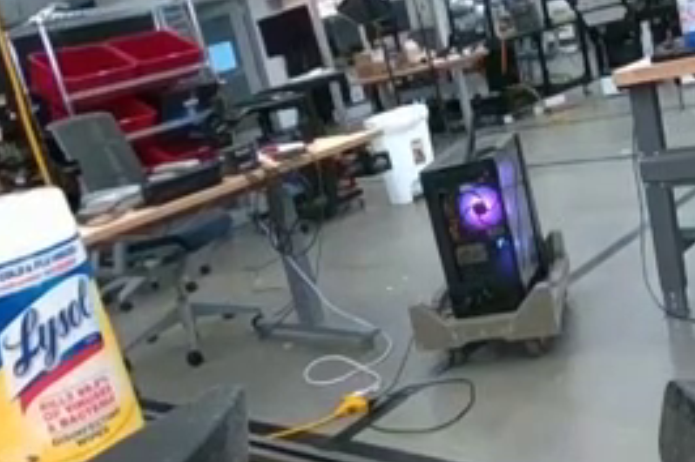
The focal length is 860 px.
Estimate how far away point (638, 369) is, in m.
2.339
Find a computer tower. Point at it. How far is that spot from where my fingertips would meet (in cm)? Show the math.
Where the fingertips would meet: pixel (453, 417), depth ≈ 10.9 cm
Computer tower: pixel (479, 199), depth ≈ 251.0 cm
Forward = object depth - fingertip depth = 251.0 - 10.9 = 240.1 cm
Right of the fingertips ≈ 30.8 cm
Down from the fingertips ≈ -23.1 cm
Total distance = sqrt(forward^2 + right^2 + down^2) = sqrt(240.1^2 + 30.8^2 + (-23.1)^2) = 243.2 cm
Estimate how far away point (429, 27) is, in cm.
468.4
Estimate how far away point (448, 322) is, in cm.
264.0
